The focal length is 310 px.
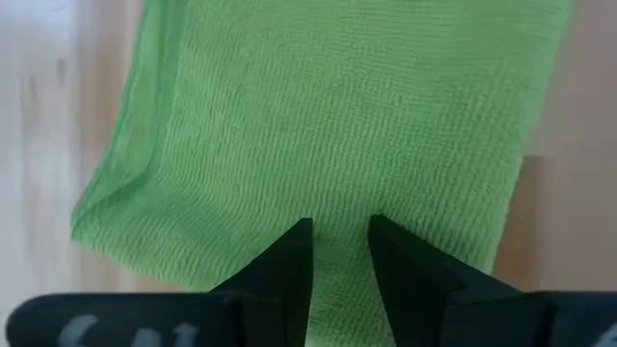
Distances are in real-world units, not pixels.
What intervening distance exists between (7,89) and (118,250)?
0.14 meters

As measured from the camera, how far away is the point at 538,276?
0.309 ft

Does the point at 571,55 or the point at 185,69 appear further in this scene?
the point at 185,69

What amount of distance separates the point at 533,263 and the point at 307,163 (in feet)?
0.26

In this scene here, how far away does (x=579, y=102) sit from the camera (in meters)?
0.09

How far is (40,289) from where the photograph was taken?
0.19 metres

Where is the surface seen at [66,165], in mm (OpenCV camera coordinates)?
(-138, -7, 173)

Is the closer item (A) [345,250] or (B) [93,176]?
(A) [345,250]

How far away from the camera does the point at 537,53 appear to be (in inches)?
3.49

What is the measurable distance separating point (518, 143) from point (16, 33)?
0.27m

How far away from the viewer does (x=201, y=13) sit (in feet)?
0.42

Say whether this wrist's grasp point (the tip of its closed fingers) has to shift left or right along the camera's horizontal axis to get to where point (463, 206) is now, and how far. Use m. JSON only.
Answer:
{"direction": "right", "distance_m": 0.037}

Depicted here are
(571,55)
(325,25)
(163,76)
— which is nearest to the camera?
(571,55)

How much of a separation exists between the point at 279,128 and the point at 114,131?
3.52 inches

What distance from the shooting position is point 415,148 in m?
0.10

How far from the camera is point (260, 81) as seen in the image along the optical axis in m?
0.12

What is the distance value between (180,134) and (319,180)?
0.216 feet

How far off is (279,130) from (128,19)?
0.345ft

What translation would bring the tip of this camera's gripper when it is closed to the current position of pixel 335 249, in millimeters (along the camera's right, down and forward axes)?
(-1, 7, 2)

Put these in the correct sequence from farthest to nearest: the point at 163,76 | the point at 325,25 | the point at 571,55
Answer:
the point at 163,76 > the point at 325,25 > the point at 571,55

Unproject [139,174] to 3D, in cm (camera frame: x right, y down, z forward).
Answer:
(-7.9, -0.1, 14.3)

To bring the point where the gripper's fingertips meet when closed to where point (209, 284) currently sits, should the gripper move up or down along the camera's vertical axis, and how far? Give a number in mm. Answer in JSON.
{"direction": "down", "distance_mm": 24}

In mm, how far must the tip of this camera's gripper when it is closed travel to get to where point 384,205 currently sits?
18

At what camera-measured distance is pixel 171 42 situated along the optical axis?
135 millimetres

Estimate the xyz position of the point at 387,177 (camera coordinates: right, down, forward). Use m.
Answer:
(0.025, 0.000, 0.105)

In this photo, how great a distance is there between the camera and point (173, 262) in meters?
0.13
